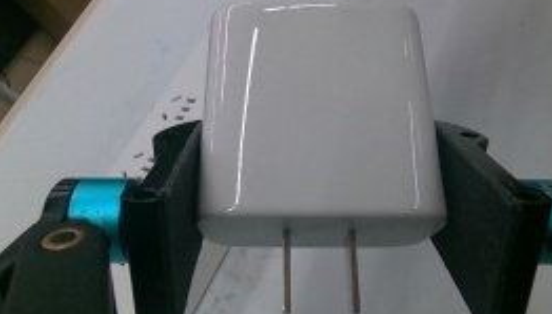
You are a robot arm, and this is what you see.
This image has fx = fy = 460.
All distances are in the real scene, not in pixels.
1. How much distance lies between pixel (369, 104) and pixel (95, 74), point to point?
About 15.5 inches
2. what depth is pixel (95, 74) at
About 17.2 inches
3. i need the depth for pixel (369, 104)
About 4.0 inches
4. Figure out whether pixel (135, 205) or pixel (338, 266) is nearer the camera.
Pixel (135, 205)
